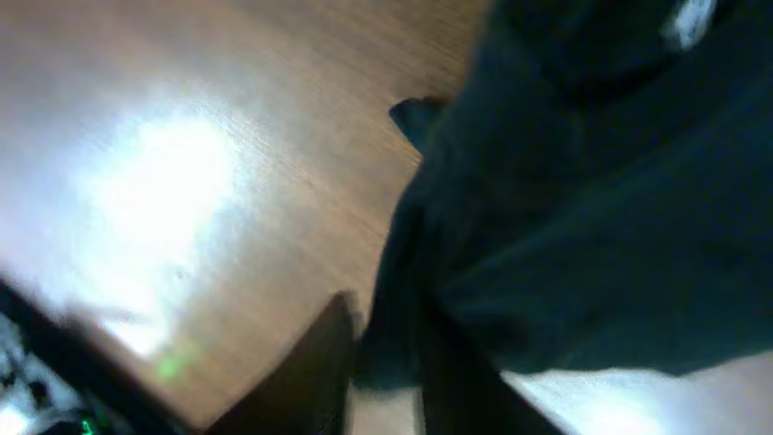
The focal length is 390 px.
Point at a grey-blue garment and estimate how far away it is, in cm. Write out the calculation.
Pixel: (581, 235)
Edges: (564, 45), (564, 367)
Size in pixels = 367 - 45 = 322 px
Real size: about 15.0 cm
Depth = focal length * real size / size in pixels = 390 * 15.0 / 322 = 18.2 cm
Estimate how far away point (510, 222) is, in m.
0.177
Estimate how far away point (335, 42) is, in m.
0.199
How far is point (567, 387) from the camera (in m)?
0.211
